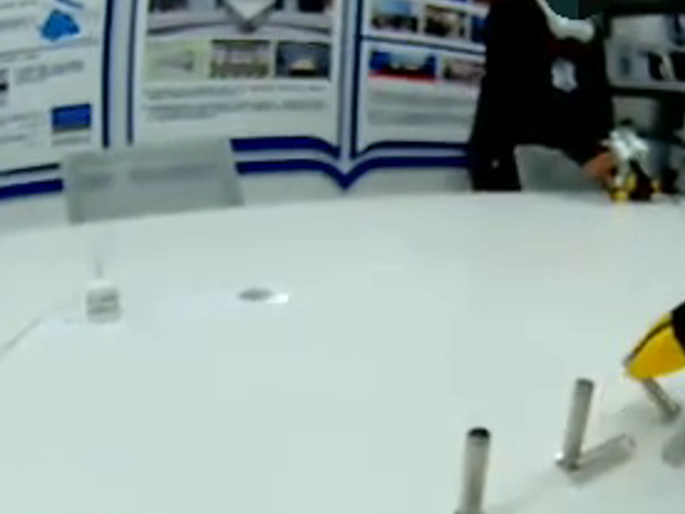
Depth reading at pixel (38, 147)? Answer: 74.1 inches.
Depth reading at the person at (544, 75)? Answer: 57.2 inches.
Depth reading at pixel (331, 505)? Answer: 10.3 inches.
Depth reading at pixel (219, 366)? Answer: 16.6 inches.
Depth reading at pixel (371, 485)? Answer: 10.9 inches.
